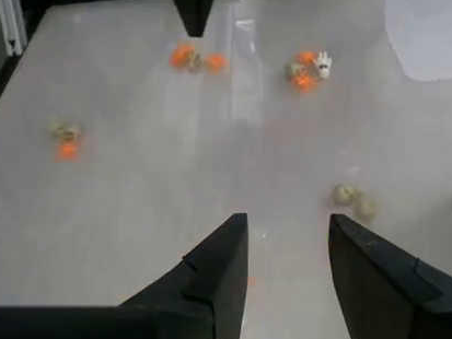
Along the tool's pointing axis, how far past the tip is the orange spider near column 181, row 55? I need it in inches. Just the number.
14.6
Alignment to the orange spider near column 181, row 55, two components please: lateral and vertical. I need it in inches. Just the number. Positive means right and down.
[-4.5, -1.6]
